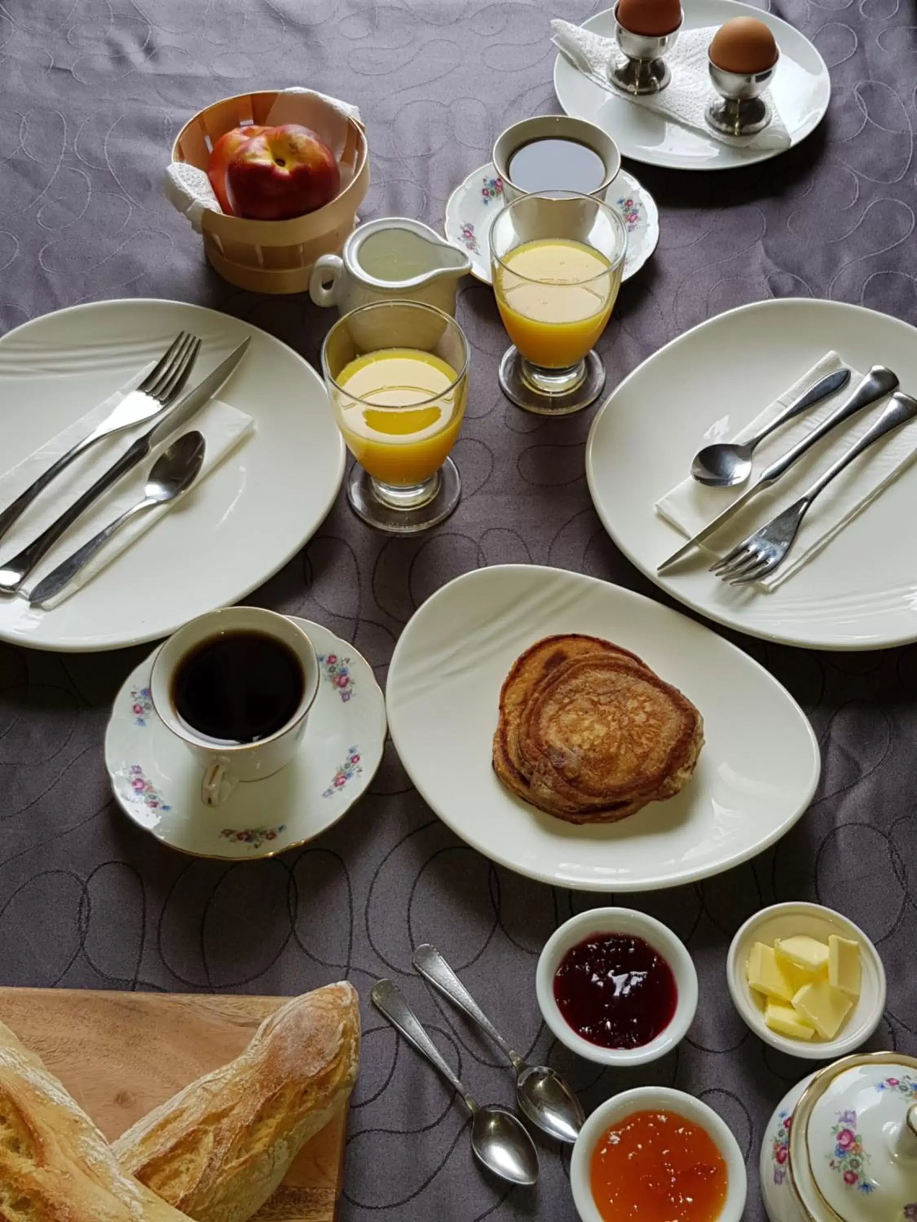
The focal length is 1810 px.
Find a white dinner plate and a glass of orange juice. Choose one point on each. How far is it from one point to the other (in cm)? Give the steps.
White dinner plate: at (675, 649), depth ≈ 97.9 cm
Glass of orange juice: at (397, 411), depth ≈ 99.6 cm
Difference across the image ≈ 19.9 cm
Depth difference = 99.6 - 97.9 = 1.7 cm
Total distance = sqrt(difference across the image^2 + depth difference^2) = sqrt(19.9^2 + 1.7^2) = 20.0 cm
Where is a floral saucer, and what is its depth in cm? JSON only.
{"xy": [264, 802], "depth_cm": 93.6}
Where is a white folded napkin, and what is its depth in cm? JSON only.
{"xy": [681, 82], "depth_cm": 122.4}
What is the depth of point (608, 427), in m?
1.06
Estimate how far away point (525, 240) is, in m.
1.11
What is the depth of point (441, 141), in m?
1.23
